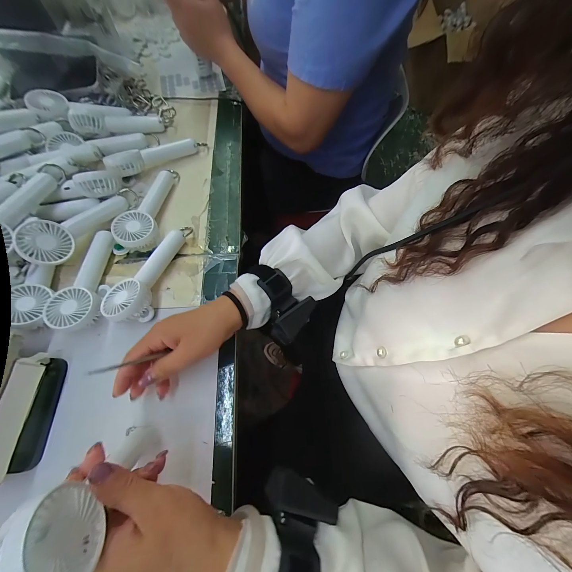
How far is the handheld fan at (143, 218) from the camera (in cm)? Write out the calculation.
Edges: (159, 171), (131, 251)
Actual span ≈ 13.2 cm
Apparent span = √((159 − 131)² + (251 − 171)²) = 85 px
Focal length ≈ 250 px
Distance = focal length × actual span ÷ apparent span = 250 × 13.2 ÷ 85 = 38.8 cm
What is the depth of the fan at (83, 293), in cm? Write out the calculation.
Edges: (112, 236), (47, 326)
Actual span ≈ 15.2 cm
Apparent span = √((112 − 47)² + (326 − 236)²) = 111 px
Distance = focal length × actual span ÷ apparent span = 250 × 15.2 ÷ 111 = 34.2 cm
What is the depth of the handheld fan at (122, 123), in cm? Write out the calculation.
Edges: (69, 122), (165, 128)
Actual span ≈ 17.1 cm
Apparent span = √((165 − 69)² + (128 − 122)²) = 96 px
Distance = focal length × actual span ÷ apparent span = 250 × 17.1 ÷ 96 = 44.5 cm
